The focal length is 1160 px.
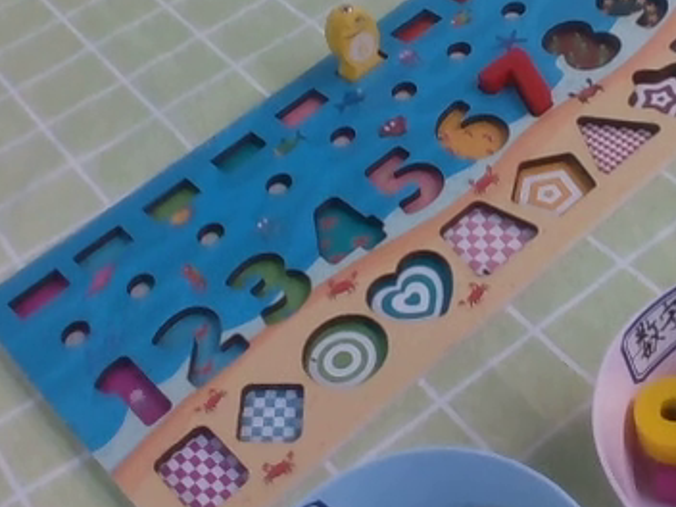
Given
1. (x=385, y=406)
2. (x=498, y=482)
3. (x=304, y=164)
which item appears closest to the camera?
(x=498, y=482)

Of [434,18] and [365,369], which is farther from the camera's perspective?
[434,18]

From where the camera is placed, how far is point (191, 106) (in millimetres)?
604

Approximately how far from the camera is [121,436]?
0.471 m

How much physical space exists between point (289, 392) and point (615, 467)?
0.142 metres

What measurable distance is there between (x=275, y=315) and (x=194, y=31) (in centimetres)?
21.9

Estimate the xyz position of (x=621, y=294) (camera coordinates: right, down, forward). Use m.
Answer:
(0.113, 0.017, 0.460)

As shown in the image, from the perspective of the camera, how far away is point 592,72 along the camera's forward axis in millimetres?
545

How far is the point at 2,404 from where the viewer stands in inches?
19.86

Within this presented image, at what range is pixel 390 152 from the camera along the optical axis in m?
0.540

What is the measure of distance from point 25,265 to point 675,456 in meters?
0.307

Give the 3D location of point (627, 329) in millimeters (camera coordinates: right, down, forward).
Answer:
(99, 26, 395)

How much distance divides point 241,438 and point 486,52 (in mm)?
232

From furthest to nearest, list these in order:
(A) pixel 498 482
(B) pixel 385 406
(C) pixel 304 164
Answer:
(C) pixel 304 164
(B) pixel 385 406
(A) pixel 498 482

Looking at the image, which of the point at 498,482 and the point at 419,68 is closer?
the point at 498,482

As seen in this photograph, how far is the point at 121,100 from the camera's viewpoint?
0.621 m

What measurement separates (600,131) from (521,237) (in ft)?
0.227

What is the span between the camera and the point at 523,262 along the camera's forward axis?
1.580 feet

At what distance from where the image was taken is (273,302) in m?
0.496

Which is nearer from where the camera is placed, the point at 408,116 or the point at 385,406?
the point at 385,406

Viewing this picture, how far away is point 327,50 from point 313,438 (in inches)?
9.32

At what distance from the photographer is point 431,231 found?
0.502m

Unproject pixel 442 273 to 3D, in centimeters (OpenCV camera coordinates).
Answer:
(4.4, 0.9, 48.7)
